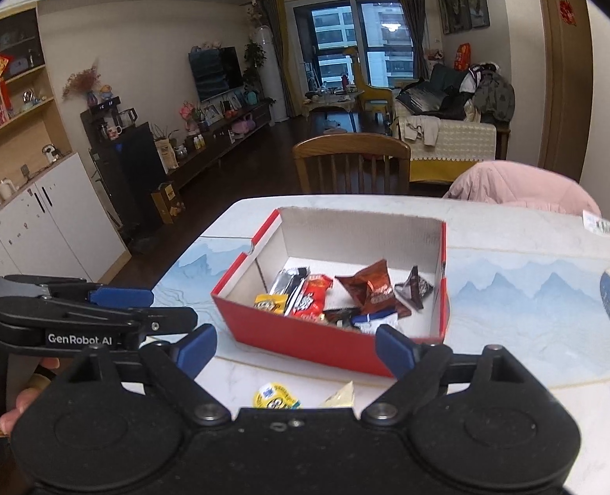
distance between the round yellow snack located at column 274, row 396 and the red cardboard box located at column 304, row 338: 9 centimeters
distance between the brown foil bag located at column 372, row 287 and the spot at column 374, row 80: 506 centimeters
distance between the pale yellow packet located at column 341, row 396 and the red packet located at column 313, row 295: 17 centimeters
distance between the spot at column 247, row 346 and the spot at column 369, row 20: 525 centimeters
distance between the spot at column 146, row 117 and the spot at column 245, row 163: 129 centimeters
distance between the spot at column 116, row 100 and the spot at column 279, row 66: 322 centimeters
